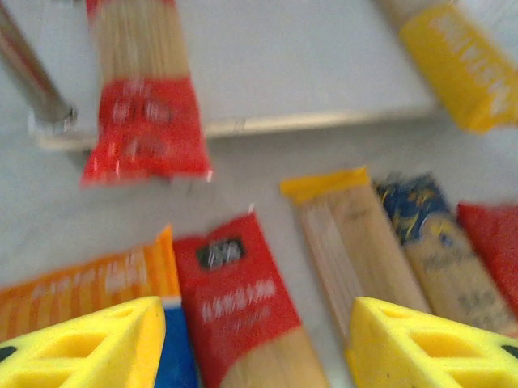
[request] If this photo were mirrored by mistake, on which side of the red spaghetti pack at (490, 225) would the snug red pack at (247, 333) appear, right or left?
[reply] Right.
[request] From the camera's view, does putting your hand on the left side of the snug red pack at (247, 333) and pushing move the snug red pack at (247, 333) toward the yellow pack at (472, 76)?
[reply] Yes.
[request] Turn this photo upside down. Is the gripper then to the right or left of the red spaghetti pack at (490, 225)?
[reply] Right.
